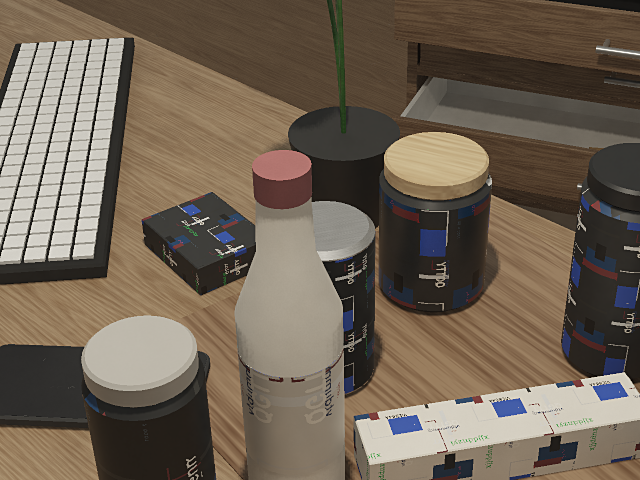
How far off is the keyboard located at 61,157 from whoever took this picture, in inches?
Around 39.3 inches.

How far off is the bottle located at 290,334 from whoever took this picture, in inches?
Around 22.9 inches.

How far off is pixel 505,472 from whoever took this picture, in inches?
Around 26.7 inches.

